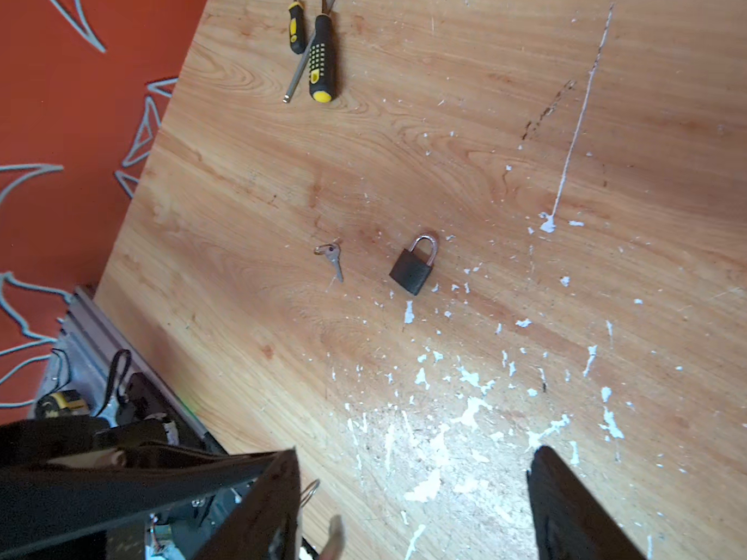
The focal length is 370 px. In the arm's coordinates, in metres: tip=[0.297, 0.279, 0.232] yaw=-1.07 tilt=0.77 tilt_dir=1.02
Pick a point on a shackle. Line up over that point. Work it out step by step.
Shackle: pixel (435, 246)
Going straight down, the gripper lands at: (534, 372)
Offset right in the image: about -0.078 m
Offset up in the image: about 0.101 m
Image right, in the arm's axes = (cos(yaw), sin(yaw)) = (cos(-1.07), sin(-1.07)) = (0.480, -0.877)
Image up, in the arm's axes = (-sin(yaw), cos(yaw)) = (0.877, 0.480)
Move = offset right * image right + offset up * image up = -0.078 * (0.480, -0.877) + 0.101 * (0.877, 0.480) = (0.051, 0.117) m
New position = tip + move = (0.297, 0.279) + (0.051, 0.117) = (0.348, 0.396) m
Distance to move = sqrt(0.051^2 + 0.117^2) = 0.128 m
Lined up before the move (within 0.02 m)? 0.128 >= 0.02, so no
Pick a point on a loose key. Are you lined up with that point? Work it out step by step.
Loose key: pixel (335, 258)
Going straight down, the gripper lands at: (534, 372)
Offset right in the image: about -0.192 m
Offset up in the image: about 0.101 m
Image right, in the arm's axes = (cos(yaw), sin(yaw)) = (cos(-1.07), sin(-1.07)) = (0.480, -0.877)
Image up, in the arm's axes = (-sin(yaw), cos(yaw)) = (0.877, 0.480)
Move = offset right * image right + offset up * image up = -0.192 * (0.480, -0.877) + 0.101 * (0.877, 0.480) = (-0.004, 0.217) m
New position = tip + move = (0.297, 0.279) + (-0.004, 0.217) = (0.293, 0.496) m
Distance to move = sqrt((-0.004)^2 + 0.217^2) = 0.217 m
Lined up (within 0.02 m)? 0.217 >= 0.02, so no
